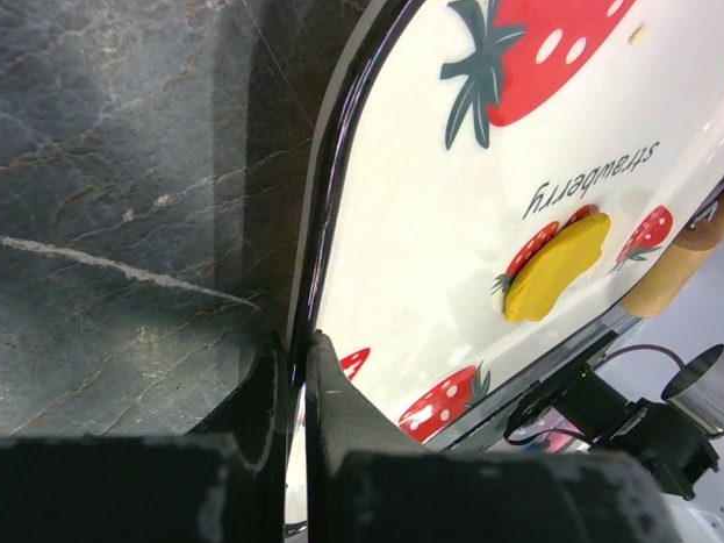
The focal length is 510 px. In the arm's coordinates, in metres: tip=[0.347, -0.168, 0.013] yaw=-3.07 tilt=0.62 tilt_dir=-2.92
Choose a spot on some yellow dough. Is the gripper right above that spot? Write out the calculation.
Yellow dough: pixel (570, 254)
Spot straight below the gripper: (288, 331)
Error right in the picture ≈ 0.164 m
Error up in the picture ≈ -0.050 m (measured parallel to the ground, though from here the point appears above the landing spot)
Picture right, in the arm's axes = (cos(yaw), sin(yaw)) = (cos(-3.07), sin(-3.07)) = (-0.997, -0.072)
Picture up, in the arm's axes = (-sin(yaw), cos(yaw)) = (0.072, -0.997)
Move = error right × picture right + error up × picture up = 0.164 × (-0.997, -0.072) + (-0.050) × (0.072, -0.997) = (-0.167, 0.038) m
New position = tip + move = (0.347, -0.168) + (-0.167, 0.038) = (0.180, -0.130) m
Length of the move = √((-0.167)² + 0.038²) = 0.171 m
Lined up (within 0.02 m)? 0.171 ≥ 0.02, so no
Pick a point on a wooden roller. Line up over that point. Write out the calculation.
Wooden roller: pixel (658, 286)
Spot straight below the gripper: (288, 331)
Error right in the picture ≈ 0.345 m
Error up in the picture ≈ -0.174 m (measured parallel to the ground, though from here the point appears above the landing spot)
Picture right, in the arm's axes = (cos(yaw), sin(yaw)) = (cos(-3.07), sin(-3.07)) = (-0.997, -0.072)
Picture up, in the arm's axes = (-sin(yaw), cos(yaw)) = (0.072, -0.997)
Move = error right × picture right + error up × picture up = 0.345 × (-0.997, -0.072) + (-0.174) × (0.072, -0.997) = (-0.356, 0.149) m
New position = tip + move = (0.347, -0.168) + (-0.356, 0.149) = (-0.009, -0.019) m
Length of the move = √((-0.356)² + 0.149²) = 0.386 m
Lined up already (within 0.02 m)? 0.386 ≥ 0.02, so no
